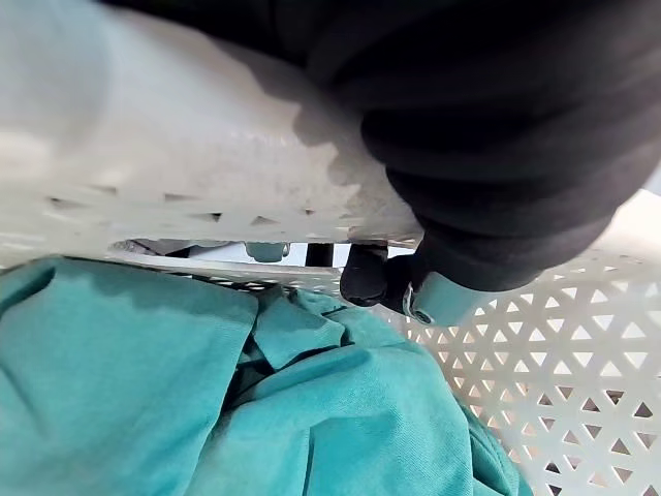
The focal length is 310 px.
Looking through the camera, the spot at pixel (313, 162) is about 0.07 m away.
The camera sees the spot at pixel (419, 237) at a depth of 0.11 m.
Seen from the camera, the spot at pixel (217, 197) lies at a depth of 0.07 m.
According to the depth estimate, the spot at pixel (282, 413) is 0.12 m from the camera.
